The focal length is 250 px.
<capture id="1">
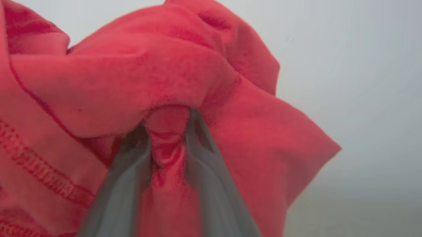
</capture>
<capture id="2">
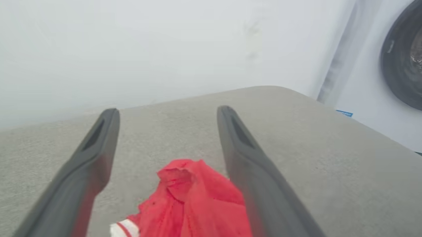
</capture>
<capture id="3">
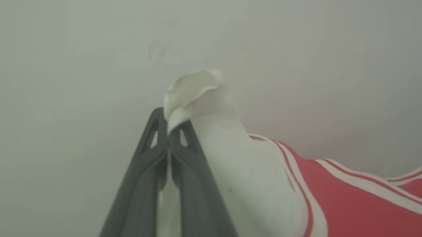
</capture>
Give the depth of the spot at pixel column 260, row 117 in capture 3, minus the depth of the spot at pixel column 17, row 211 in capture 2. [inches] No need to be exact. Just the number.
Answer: 4
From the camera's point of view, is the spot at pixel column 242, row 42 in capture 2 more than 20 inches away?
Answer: yes
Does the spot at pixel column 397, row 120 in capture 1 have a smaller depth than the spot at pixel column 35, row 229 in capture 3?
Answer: no
